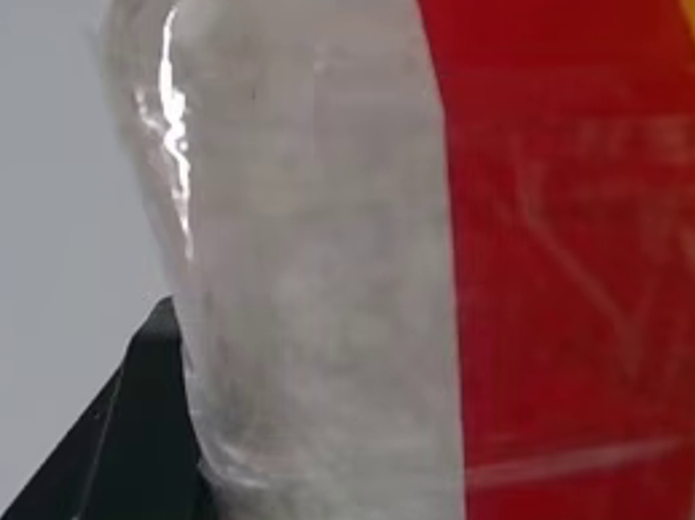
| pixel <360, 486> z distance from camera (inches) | 2.5 |
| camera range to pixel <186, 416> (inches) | 2.8 |
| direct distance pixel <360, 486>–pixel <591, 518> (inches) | 0.5 |
